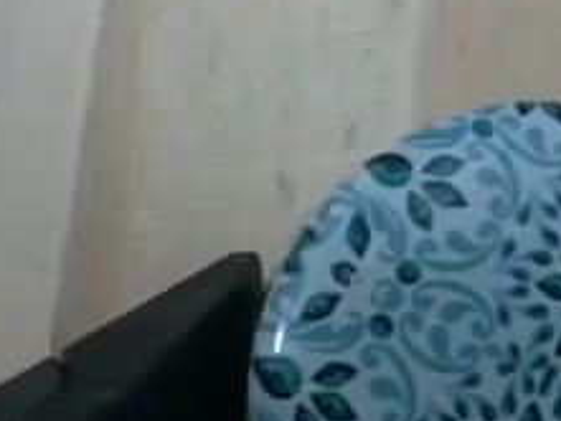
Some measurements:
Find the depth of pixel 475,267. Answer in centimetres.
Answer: about 7.9 cm
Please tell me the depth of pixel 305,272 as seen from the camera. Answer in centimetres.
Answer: about 8.2 cm
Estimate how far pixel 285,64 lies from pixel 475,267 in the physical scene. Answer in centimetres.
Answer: about 5.2 cm
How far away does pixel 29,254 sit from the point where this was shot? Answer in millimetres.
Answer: about 116 mm
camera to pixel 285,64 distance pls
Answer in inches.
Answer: about 4.7 in
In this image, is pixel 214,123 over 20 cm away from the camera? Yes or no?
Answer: no
